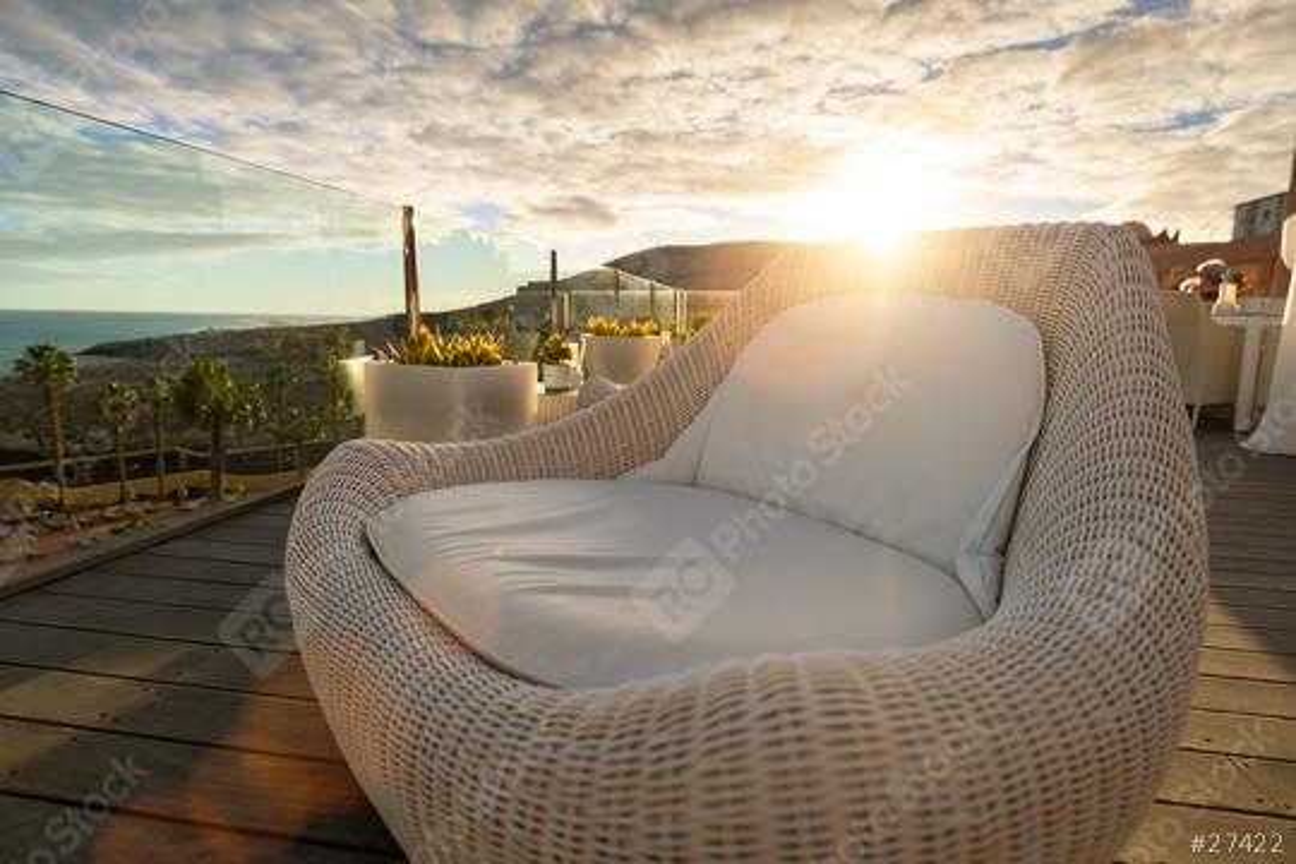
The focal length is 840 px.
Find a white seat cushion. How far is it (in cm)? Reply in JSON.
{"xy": [651, 577], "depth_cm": 106.6}
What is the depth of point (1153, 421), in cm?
94.8
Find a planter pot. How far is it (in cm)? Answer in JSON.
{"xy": [447, 402], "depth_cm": 243.0}
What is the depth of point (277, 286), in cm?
281.8
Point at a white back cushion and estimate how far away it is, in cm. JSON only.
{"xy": [882, 426], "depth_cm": 125.1}
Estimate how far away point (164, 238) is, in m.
2.394
